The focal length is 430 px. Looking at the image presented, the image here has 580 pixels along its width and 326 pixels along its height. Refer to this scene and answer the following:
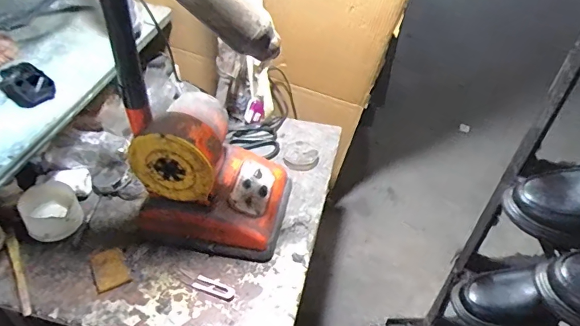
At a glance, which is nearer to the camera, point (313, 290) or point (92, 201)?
point (92, 201)

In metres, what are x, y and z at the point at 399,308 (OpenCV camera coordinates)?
(0.275, 0.366, 1.078)

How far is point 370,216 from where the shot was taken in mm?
1277

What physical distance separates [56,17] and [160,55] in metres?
0.207

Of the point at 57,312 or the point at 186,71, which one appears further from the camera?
the point at 186,71

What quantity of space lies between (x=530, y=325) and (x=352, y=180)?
2.726 ft

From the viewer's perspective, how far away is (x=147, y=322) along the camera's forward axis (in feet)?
2.081

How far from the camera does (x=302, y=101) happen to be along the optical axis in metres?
1.041

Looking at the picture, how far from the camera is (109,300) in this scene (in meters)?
0.656

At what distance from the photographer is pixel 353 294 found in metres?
1.080

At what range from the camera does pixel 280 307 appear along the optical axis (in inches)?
25.74

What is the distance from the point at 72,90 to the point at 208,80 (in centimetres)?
34.8

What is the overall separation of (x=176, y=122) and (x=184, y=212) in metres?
0.157

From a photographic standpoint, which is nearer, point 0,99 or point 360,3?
point 0,99

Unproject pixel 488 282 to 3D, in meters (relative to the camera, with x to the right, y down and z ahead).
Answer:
(0.308, 0.186, 0.662)

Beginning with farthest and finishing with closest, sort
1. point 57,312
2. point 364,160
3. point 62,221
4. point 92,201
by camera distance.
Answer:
1. point 364,160
2. point 92,201
3. point 62,221
4. point 57,312

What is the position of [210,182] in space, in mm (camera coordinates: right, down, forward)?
(-119, 29, 639)

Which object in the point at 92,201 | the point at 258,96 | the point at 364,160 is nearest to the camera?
the point at 92,201

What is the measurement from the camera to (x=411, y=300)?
109.7 cm

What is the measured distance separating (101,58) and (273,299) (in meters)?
0.633

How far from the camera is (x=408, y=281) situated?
1143 millimetres

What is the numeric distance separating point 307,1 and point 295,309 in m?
0.605

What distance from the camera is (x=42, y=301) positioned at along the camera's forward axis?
2.132ft
